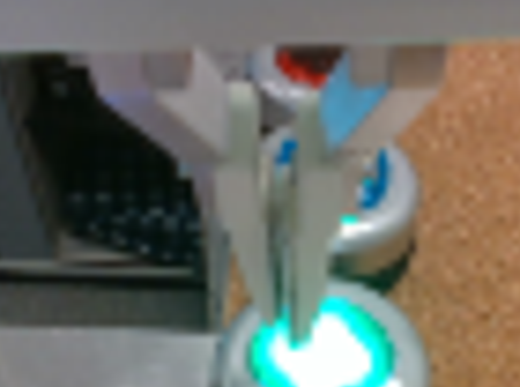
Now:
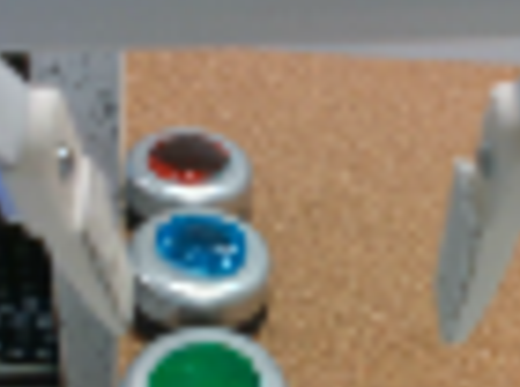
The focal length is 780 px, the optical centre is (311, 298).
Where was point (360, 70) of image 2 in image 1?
out of view
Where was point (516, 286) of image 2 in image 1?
out of view
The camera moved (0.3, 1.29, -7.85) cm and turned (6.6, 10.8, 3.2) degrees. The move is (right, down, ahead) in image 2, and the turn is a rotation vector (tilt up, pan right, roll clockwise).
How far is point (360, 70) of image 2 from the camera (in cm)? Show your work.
In image 1: out of view, so can't triangulate
Estimated depth ~ 60.6 cm
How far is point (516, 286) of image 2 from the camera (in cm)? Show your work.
In image 1: out of view, so can't triangulate
Estimated depth ~ 44.1 cm
